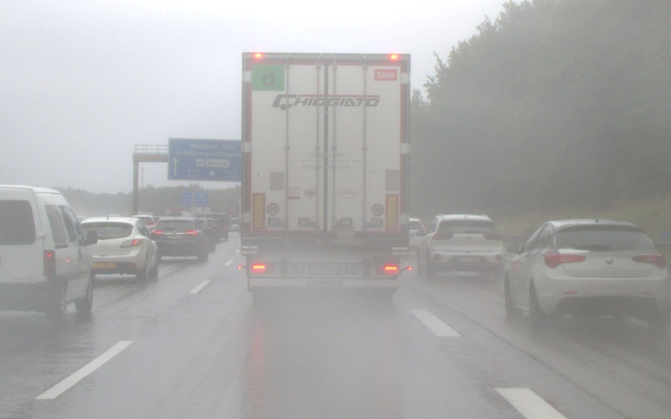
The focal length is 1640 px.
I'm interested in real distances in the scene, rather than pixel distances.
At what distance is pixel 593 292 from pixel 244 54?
7.48 metres

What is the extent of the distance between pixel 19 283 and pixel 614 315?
7.59 meters

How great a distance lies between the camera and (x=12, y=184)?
69.6 ft

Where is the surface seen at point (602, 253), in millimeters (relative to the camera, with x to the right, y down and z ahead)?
(3262, 539, 19964)

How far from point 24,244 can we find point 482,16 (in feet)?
26.0

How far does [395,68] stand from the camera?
82.1 ft

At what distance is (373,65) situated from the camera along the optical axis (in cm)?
2500

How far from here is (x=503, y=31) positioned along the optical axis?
24.8m

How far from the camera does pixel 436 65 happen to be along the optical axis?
24998 millimetres

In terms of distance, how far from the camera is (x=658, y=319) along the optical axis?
65.1 feet

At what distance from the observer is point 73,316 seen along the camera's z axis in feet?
70.1

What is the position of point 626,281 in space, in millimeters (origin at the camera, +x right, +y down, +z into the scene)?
(3538, 865, 19909)

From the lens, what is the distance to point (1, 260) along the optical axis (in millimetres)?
21157

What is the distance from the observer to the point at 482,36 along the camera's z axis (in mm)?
24904

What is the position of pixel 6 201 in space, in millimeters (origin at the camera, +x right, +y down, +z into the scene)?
(-4260, -98, 21258)

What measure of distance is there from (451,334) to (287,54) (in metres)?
6.26

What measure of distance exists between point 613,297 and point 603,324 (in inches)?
18.4
